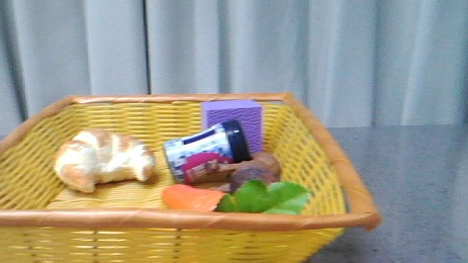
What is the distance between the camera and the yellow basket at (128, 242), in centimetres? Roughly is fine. roughly 27 centimetres
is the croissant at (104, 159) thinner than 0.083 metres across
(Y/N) Y
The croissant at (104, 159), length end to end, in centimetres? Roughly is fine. roughly 9 centimetres
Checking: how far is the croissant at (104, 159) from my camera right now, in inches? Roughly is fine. roughly 19 inches
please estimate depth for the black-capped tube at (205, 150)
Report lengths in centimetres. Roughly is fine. roughly 47 centimetres
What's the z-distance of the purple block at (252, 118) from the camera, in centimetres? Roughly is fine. roughly 52 centimetres
